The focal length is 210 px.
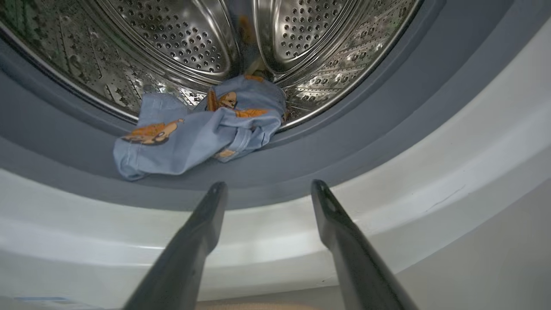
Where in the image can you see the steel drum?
[194,43]

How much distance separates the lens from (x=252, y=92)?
31.0 cm

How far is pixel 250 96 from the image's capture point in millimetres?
305

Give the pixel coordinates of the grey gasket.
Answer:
(366,128)
